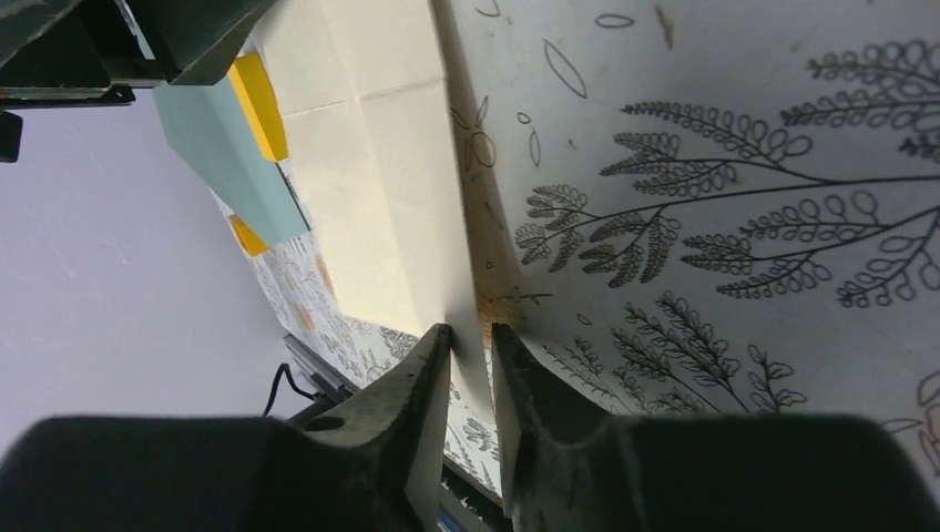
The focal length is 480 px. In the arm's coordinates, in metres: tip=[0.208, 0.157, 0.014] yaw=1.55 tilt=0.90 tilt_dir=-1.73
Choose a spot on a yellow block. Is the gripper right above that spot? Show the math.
Yellow block: pixel (253, 244)
Spot straight below the gripper: (479, 325)
Offset right in the image ≈ -0.300 m
Offset up in the image ≈ -0.158 m (measured in the arm's xy plane; from this camera angle, the point appears above the landing spot)
Image right, in the arm's axes = (cos(yaw), sin(yaw)) = (cos(1.55), sin(1.55)) = (0.021, 1.000)
Image up, in the arm's axes = (-sin(yaw), cos(yaw)) = (-1.000, 0.021)
Move = offset right × image right + offset up × image up = -0.300 × (0.021, 1.000) + (-0.158) × (-1.000, 0.021) = (0.152, -0.303) m
Target = tip + move = (0.208, 0.157) + (0.152, -0.303) = (0.360, -0.146) m
Distance to move = √(0.152² + (-0.303)²) = 0.339 m
Lined up (within 0.02 m)? 0.339 ≥ 0.02, so no
